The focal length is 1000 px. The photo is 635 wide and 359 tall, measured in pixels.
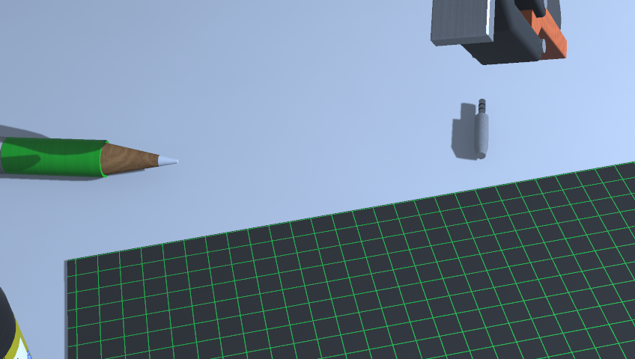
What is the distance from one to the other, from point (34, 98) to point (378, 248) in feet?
0.720

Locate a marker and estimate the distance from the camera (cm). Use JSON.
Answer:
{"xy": [73, 157], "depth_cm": 48.7}

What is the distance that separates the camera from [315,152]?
50.4 centimetres

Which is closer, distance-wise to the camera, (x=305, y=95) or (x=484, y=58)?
(x=484, y=58)

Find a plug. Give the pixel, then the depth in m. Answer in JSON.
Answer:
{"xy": [481, 131], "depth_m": 0.498}

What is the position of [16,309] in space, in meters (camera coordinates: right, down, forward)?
(-0.132, 0.057, 0.440)

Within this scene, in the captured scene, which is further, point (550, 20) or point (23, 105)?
point (23, 105)

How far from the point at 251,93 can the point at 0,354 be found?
0.237 m

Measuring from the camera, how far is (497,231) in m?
0.457

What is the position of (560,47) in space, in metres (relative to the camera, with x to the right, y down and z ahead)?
(0.087, -0.047, 0.359)

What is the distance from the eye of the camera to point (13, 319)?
1.159 ft

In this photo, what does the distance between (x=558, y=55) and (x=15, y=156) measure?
10.62 inches

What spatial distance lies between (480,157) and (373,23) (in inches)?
5.12

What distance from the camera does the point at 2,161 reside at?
19.37 inches

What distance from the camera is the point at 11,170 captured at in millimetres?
495

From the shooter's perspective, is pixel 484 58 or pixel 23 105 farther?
pixel 23 105

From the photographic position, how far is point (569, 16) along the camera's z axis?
0.576m

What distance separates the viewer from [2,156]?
0.491m

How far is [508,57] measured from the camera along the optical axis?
12.63 inches
